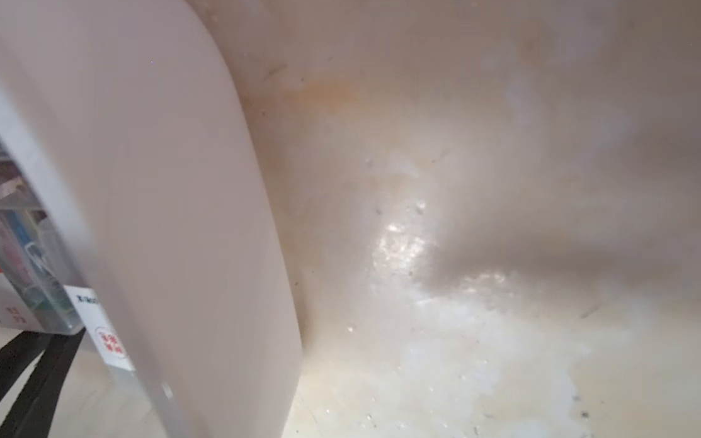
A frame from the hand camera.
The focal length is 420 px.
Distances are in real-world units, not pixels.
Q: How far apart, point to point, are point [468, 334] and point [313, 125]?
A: 6.6cm
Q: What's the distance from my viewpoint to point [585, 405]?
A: 12.2cm
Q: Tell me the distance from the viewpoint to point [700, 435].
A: 11.8cm
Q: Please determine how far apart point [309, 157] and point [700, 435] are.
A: 11.3cm
